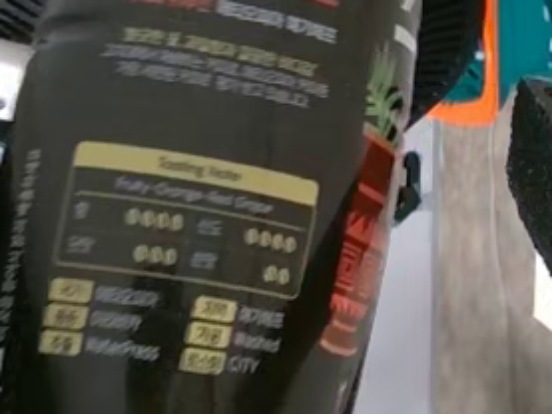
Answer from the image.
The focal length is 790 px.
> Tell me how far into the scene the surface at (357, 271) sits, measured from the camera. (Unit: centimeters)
11.5 cm
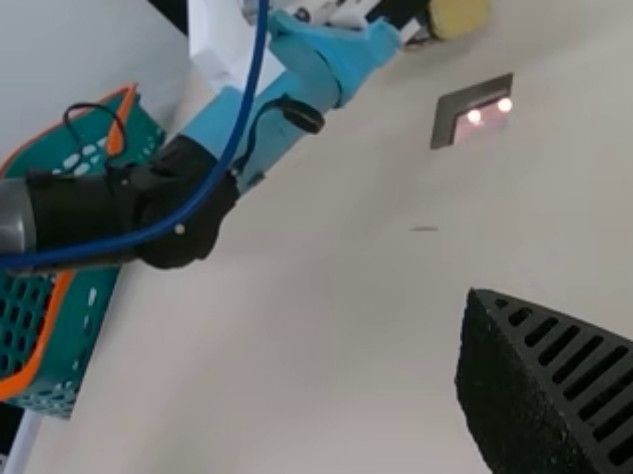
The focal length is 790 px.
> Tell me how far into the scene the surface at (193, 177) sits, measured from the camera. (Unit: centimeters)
48.1 cm
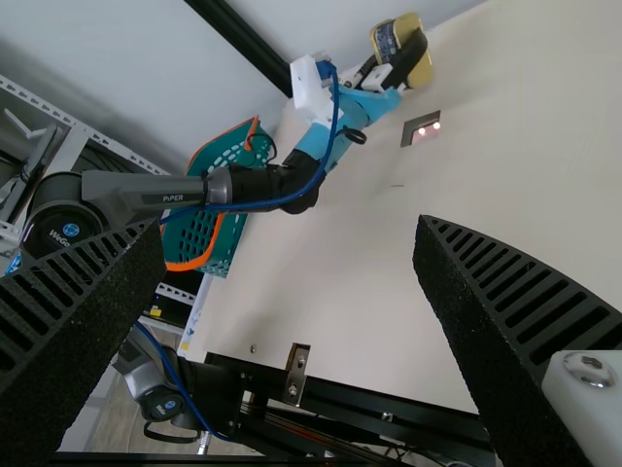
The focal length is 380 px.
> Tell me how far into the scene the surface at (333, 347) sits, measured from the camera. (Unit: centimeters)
51.5 cm
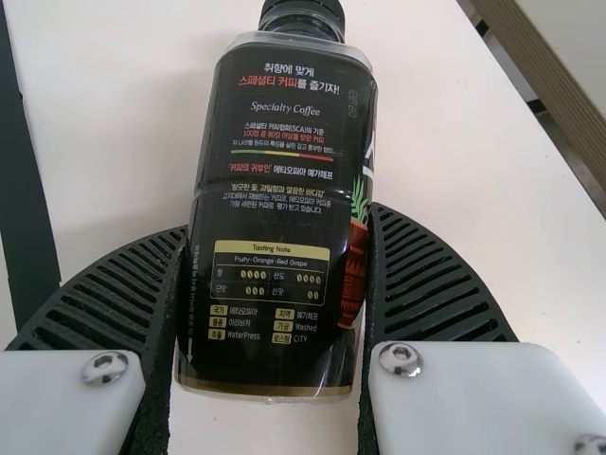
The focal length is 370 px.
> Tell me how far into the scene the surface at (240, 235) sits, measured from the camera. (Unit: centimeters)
9.9 cm
